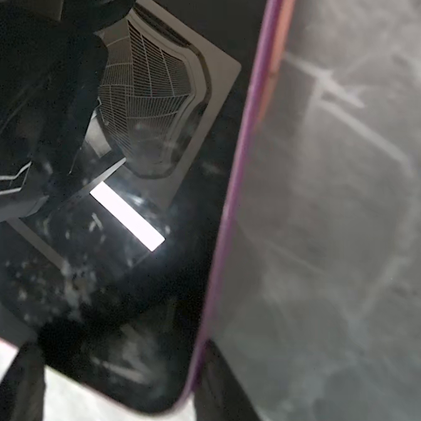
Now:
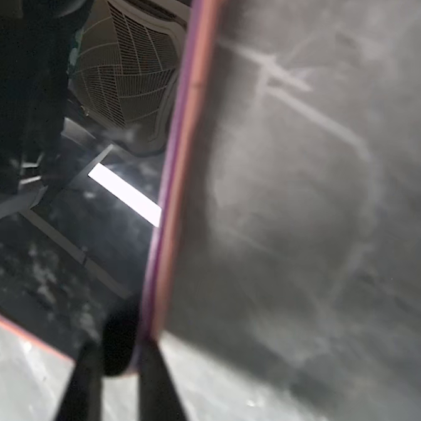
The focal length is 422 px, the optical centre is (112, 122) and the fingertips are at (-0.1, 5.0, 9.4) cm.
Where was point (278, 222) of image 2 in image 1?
[317, 235]
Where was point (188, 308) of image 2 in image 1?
[218, 319]
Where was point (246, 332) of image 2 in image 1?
[272, 346]
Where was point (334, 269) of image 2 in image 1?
[369, 282]
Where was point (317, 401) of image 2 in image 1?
[338, 417]
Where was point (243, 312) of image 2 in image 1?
[271, 325]
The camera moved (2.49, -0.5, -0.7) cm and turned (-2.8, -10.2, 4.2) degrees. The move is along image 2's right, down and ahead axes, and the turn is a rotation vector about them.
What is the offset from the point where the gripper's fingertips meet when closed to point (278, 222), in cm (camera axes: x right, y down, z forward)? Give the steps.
Same point in image 1: (317, 235)
Lens distortion: small
With the camera's turn undone = (317, 235) rotated by (2.8, 10.2, -4.2) degrees = (425, 205)
Parallax in x = 425 - 278 = 147 px
Pixels from centre = 425 - 112 = 313 px
Depth = (focal length × move right - pixels from centre × move ahead) / parallax = (422 × 2.49 - 313 × (-0.7)) / 147 = (1050.78 - (-219.1)) / 147 = 1269.88 / 147 = 8.6 cm
Right of the camera = (x - centre x) × depth / focal length = (278 - 112) × 8.6 / 422 = 3.4 cm
Down from the camera = (y - centre y) × depth / focal length = (222 - 122) × 8.6 / 422 = 2.0 cm
Offset = (right, down, depth) - fingertips = (3.4, 2.0, 8.6) - (-0.1, 5.0, 9.4) = (3.5, -3.0, -0.8) cm
If I closed now, would that point be between the fingertips? no
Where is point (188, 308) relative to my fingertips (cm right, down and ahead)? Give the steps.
Same point in image 1: (218, 319)
Lens distortion: small
With the camera's turn undone = (218, 319) rotated by (2.8, 10.2, -4.2) degrees = (314, 295)
Parallax in x = 314 - 188 = 126 px
Pixels from centre = 314 - 112 = 202 px
Depth = (focal length × move right - pixels from centre × move ahead) / parallax = (422 × 2.49 - 202 × (-0.7)) / 126 = (1050.78 - (-141.4)) / 126 = 1192.18 / 126 = 9.5 cm
Right of the camera ≈ 1.7 cm
Down from the camera ≈ 3.9 cm
Offset = (right, down, depth) - fingertips = (1.7, 3.9, 9.5) - (-0.1, 5.0, 9.4) = (1.8, -1.1, 0.1) cm
If I closed now, would that point be between the fingertips? maybe
